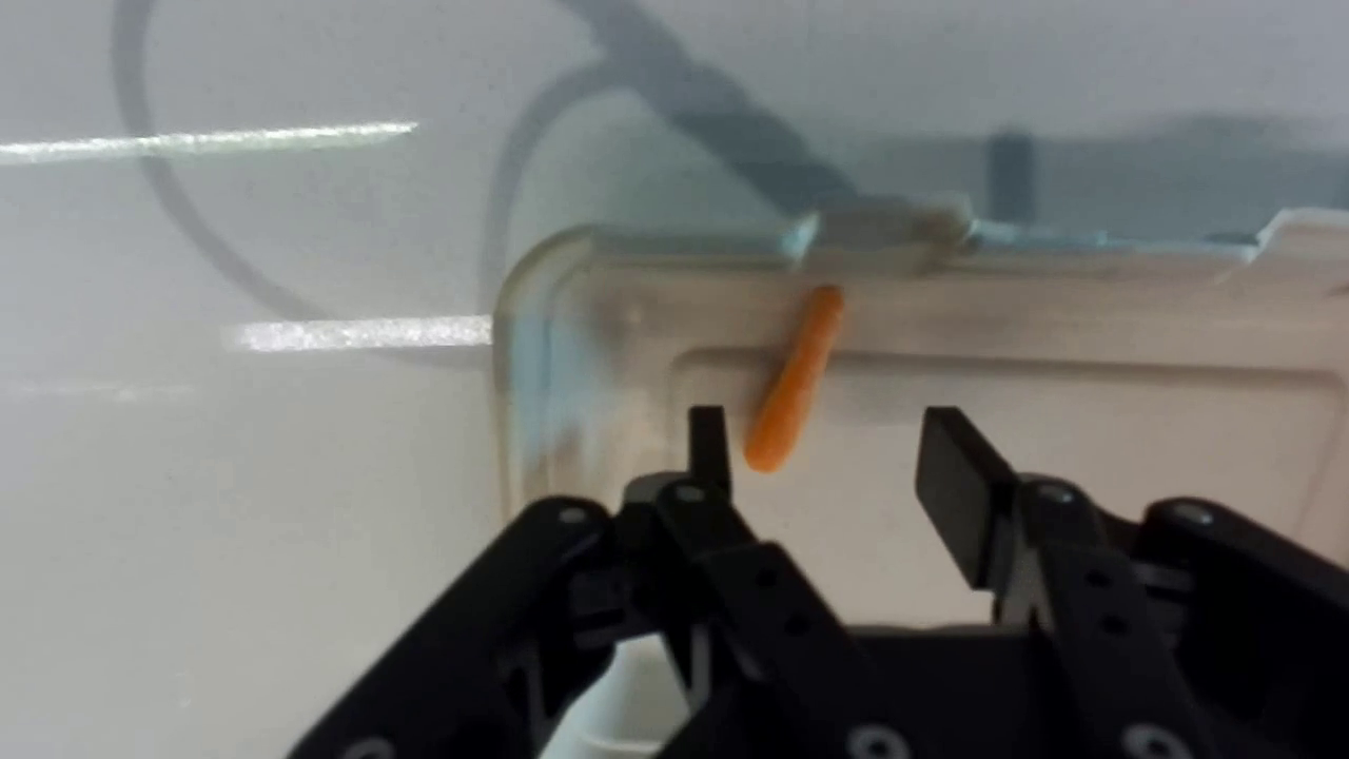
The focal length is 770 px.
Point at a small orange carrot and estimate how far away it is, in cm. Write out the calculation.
Pixel: (795, 378)
Opposite edges: (757, 472), (837, 286)
Apparent span = √((837 - 757)² + (472 - 286)²) = 202 px
Physical span ≈ 4.7 cm
Depth = focal length · physical span / apparent span = 770 · 4.7 / 202 = 17.9 cm
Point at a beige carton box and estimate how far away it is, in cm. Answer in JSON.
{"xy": [1064, 454], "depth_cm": 18.9}
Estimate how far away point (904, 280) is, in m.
0.165
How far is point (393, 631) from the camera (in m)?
0.225
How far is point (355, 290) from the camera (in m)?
0.179
